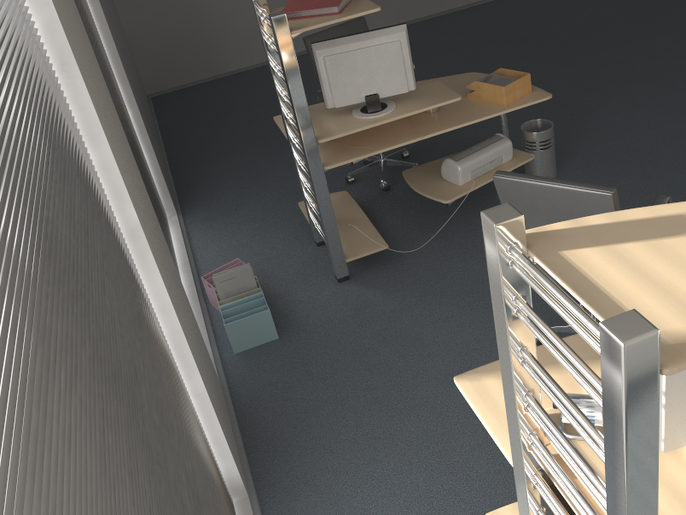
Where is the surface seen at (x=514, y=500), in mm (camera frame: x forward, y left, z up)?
(2913, -661, -930)

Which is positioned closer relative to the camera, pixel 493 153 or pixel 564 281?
pixel 564 281

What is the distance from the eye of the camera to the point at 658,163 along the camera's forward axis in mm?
4805

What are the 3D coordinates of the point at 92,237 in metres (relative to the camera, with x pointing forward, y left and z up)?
(1.85, 0.60, 0.05)

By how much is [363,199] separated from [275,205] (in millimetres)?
651

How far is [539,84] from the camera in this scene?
6310 mm

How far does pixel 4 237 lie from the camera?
3.55 feet

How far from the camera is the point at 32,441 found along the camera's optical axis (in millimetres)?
920

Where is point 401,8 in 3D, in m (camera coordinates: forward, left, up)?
(8.46, -0.66, 2.82)

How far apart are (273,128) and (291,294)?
2.63m

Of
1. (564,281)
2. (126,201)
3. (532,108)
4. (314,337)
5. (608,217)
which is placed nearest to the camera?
(564,281)

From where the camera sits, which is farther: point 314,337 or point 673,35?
point 673,35

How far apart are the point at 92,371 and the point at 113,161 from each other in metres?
1.14

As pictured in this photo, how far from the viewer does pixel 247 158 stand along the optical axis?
245 inches

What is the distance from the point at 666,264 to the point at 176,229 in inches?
164

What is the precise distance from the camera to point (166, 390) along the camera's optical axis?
7.34ft

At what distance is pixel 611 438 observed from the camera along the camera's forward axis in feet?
4.65

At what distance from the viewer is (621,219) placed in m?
1.72

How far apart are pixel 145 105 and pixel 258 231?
2184 mm

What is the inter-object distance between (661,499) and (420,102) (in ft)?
9.10

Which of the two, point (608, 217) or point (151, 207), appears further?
point (151, 207)

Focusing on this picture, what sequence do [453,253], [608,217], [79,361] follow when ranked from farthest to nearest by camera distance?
1. [453,253]
2. [608,217]
3. [79,361]

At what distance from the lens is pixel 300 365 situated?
3.86 metres
